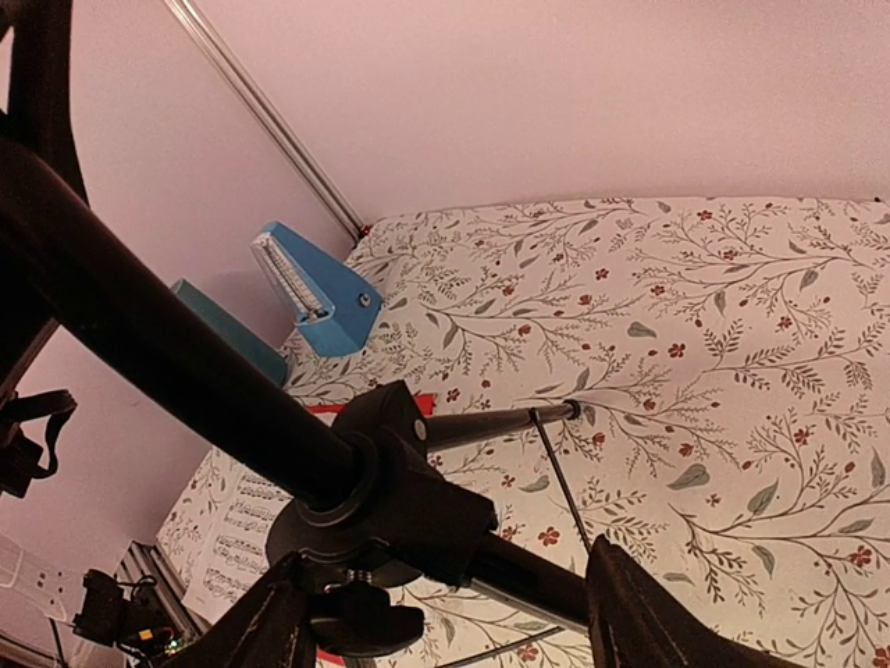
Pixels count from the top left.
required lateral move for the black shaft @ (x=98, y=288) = left
